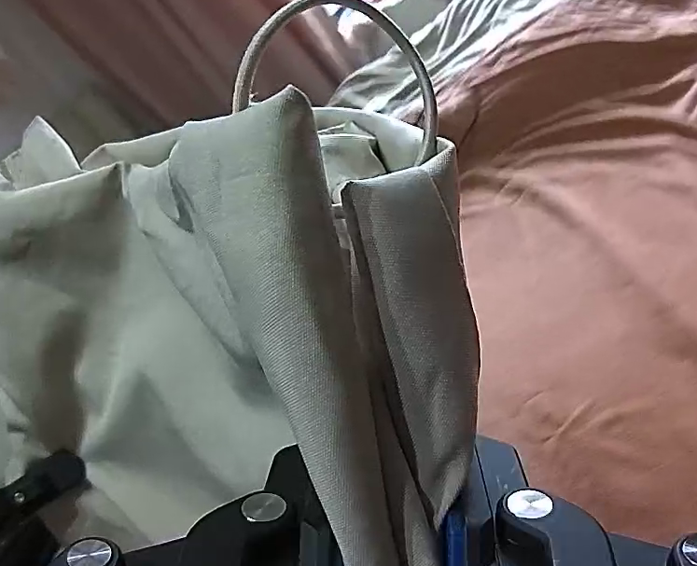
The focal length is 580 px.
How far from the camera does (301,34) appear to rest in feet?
5.781

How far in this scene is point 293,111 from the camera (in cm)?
8.8

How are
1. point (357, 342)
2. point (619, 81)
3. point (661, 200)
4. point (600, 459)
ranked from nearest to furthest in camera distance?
point (357, 342) → point (600, 459) → point (661, 200) → point (619, 81)

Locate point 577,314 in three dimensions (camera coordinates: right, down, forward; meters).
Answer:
(0.222, 0.033, 0.533)

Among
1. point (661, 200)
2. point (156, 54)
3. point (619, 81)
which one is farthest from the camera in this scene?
point (156, 54)

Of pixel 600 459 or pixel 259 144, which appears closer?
pixel 259 144

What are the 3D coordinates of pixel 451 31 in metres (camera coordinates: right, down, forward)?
(0.258, -0.645, 1.367)

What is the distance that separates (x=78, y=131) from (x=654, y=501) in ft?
7.458

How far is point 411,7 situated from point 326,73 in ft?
1.171

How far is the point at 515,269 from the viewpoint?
0.652m

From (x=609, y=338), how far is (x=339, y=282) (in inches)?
18.23

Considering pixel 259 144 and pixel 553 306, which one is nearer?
pixel 259 144

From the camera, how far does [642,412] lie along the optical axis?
40.3 cm

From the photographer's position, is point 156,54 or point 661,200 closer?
point 661,200

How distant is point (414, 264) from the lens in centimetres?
8.7

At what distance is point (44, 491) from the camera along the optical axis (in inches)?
9.85

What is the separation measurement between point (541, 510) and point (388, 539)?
23mm

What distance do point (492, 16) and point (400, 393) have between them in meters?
1.329

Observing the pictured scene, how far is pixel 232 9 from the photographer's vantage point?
173.3cm

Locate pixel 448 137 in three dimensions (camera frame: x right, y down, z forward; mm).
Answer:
(172, -252, 970)

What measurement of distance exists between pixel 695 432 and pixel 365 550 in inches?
14.90

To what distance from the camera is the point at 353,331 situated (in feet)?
0.281

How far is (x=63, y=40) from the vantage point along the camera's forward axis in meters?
1.937
